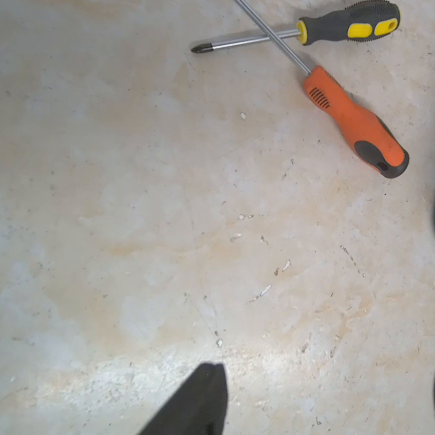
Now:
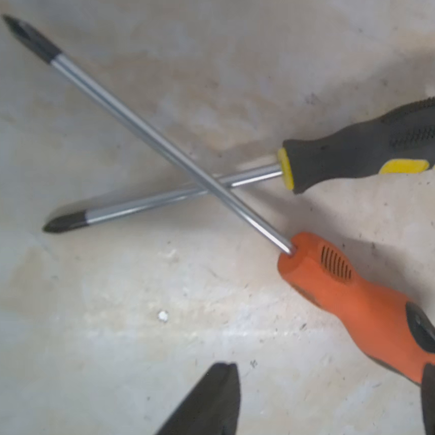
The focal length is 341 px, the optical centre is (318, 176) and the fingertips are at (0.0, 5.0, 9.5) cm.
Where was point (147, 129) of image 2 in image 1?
[242, 0]
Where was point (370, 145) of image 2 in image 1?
[341, 16]
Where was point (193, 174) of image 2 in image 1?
[261, 25]
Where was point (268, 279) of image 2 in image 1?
[296, 104]
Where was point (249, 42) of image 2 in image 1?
out of view
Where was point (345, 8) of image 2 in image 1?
out of view
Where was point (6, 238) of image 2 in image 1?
[173, 54]
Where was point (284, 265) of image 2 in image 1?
[306, 79]
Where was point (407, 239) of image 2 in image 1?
[370, 94]
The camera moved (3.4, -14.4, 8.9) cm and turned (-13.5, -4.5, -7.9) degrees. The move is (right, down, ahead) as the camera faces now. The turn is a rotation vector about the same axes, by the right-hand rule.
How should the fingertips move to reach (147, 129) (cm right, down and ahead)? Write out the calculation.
In image 1: (242, 0)
Lens distortion: small, but non-square pixels can throw off triangulation
Depth ≈ 10.3 cm
Right of the camera = (x - centre x) · depth / focal length = (147 - 318) · 10.3 / 341 = -5.2 cm
Down from the camera = (y - centre y) · depth / focal length = (129 - 176) · 10.3 / 341 = -1.4 cm
From the fingertips = (right, down, depth) - fingertips = (-5.2, -1.4, 10.3) - (0.0, 5.0, 9.5) = (-5.2, -6.4, 0.8) cm
Would closing now pinch that exact spot? no
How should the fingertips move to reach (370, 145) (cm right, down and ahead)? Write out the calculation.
In image 1: (341, 16)
Lens distortion: small, but non-square pixels can throw off triangulation
Depth ≈ 11.5 cm
Right of the camera = (x - centre x) · depth / focal length = (370 - 318) · 11.5 / 341 = 1.8 cm
Down from the camera = (y - centre y) · depth / focal length = (145 - 176) · 11.5 / 341 = -1.0 cm
From the fingertips = (right, down, depth) - fingertips = (1.8, -1.0, 11.5) - (0.0, 5.0, 9.5) = (1.8, -6.0, 2.0) cm
Would closing now pinch that exact spot? no
